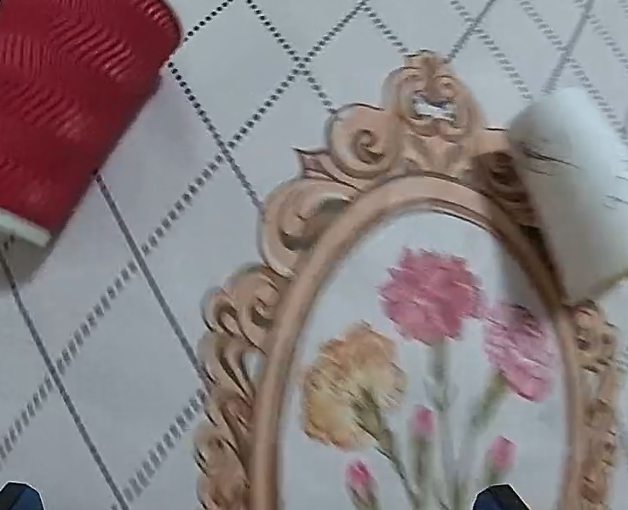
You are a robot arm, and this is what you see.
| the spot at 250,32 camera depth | 26.6 centimeters. |
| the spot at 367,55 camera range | 27.3 centimeters. |
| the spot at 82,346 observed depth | 21.1 centimeters. |
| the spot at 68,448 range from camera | 19.8 centimeters. |
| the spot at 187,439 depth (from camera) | 20.7 centimeters. |
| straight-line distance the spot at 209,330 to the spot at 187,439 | 4.8 centimeters. |
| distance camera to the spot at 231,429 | 21.1 centimeters. |
